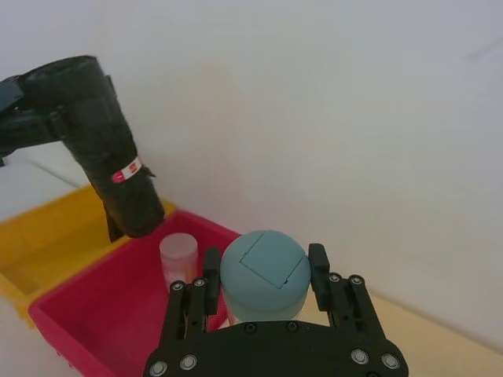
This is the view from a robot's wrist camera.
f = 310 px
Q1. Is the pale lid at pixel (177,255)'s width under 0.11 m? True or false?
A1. True.

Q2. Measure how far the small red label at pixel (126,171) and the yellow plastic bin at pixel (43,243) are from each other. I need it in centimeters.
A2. 35.3 cm.

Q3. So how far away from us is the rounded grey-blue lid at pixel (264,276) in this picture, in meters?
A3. 0.153 m.

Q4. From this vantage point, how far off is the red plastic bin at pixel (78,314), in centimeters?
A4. 37.7 cm.

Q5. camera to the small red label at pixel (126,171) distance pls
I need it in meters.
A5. 0.250 m.

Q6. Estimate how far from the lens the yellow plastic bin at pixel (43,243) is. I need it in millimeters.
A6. 493 mm.

